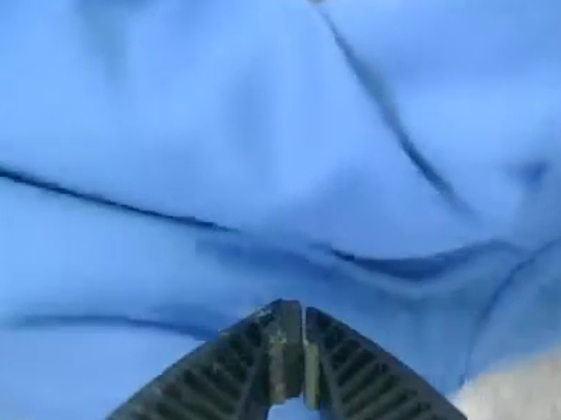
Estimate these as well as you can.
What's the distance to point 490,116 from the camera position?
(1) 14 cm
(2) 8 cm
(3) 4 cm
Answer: 1
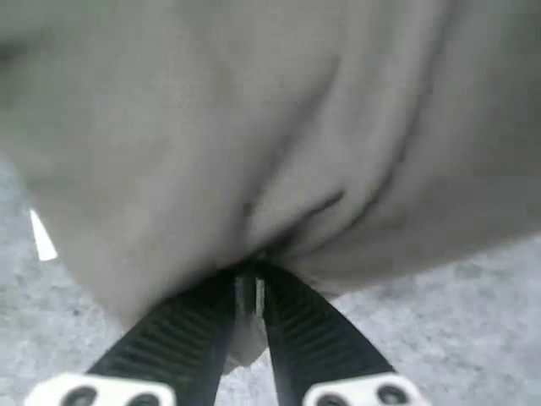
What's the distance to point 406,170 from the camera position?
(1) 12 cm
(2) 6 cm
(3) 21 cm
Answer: 1
